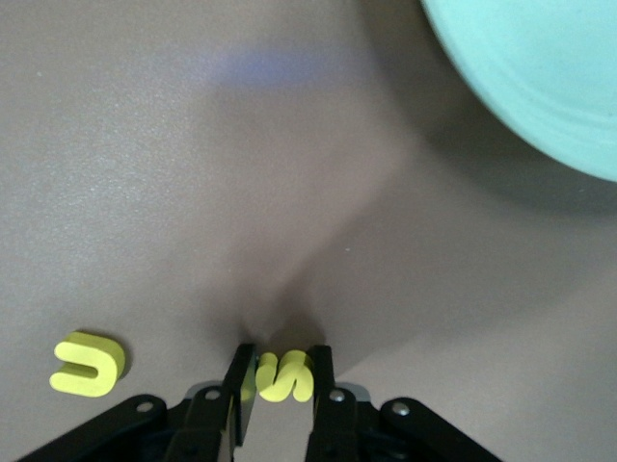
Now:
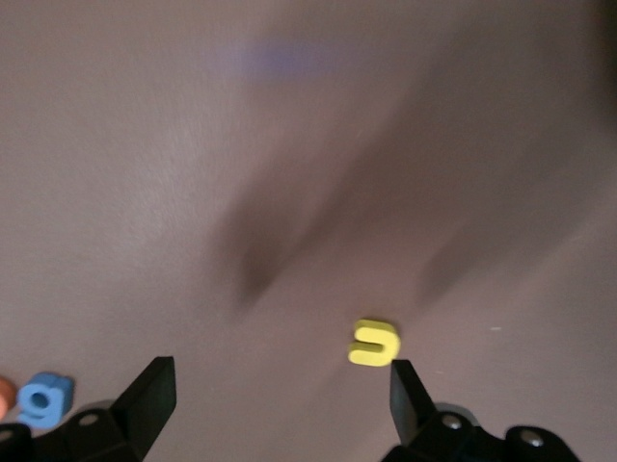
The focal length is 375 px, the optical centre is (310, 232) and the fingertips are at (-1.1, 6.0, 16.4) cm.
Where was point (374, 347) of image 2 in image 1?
[84, 371]
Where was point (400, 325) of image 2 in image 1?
[128, 344]
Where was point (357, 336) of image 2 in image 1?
[58, 354]
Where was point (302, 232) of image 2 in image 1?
out of view
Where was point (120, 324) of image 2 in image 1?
out of view
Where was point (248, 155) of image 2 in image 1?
out of view
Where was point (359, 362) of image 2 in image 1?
[63, 389]
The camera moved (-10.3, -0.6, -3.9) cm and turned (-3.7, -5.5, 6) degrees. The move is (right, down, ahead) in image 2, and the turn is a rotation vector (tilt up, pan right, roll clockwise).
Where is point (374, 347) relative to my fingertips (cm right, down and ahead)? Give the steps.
Same point in image 1: (84, 371)
Lens distortion: small
Corrected for the turn = (84, 371) rotated by (3.7, 5.5, -6) degrees = (148, 357)
Disparity in x = 148 - 374 = -226 px
Pixels from centre = 148 - 310 = -162 px
Depth = (focal length × move right - pixels from centre × move ahead) / disparity = (375 × (-10.3) - (-162) × (-3.9)) / (-226) = (-3862.5 - 631.8) / (-226) = -4494.3 / (-226) = 19.9 cm
Right of the camera = (x - centre x) × depth / focal length = (374 - 310) × 19.9 / 375 = 3.4 cm
Down from the camera = (y - centre y) × depth / focal length = (347 - 232) × 19.9 / 375 = 6.1 cm
From the fingertips = (right, down, depth) - fingertips = (3.4, 6.1, 19.9) - (-1.1, 6.0, 16.4) = (4.5, 0.1, 3.5) cm
Between the fingers? no
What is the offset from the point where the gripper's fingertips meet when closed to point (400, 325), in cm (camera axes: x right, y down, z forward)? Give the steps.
Same point in image 1: (128, 344)
Lens distortion: small
Corrected for the turn = (128, 344) rotated by (3.7, 5.5, -6) degrees = (184, 330)
Disparity in x = 184 - 400 = -216 px
Pixels from centre = 184 - 310 = -126 px
Depth = (focal length × move right - pixels from centre × move ahead) / disparity = (375 × (-10.3) - (-126) × (-3.9)) / (-216) = (-3862.5 - 491.4) / (-216) = -4353.9 / (-216) = 20.2 cm
Right of the camera = (x - centre x) × depth / focal length = (400 - 310) × 20.2 / 375 = 4.8 cm
Down from the camera = (y - centre y) × depth / focal length = (325 - 232) × 20.2 / 375 = 5.0 cm
From the fingertips = (right, down, depth) - fingertips = (4.8, 5.0, 20.2) - (-1.1, 6.0, 16.4) = (5.9, -1.0, 3.8) cm
Between the fingers? no
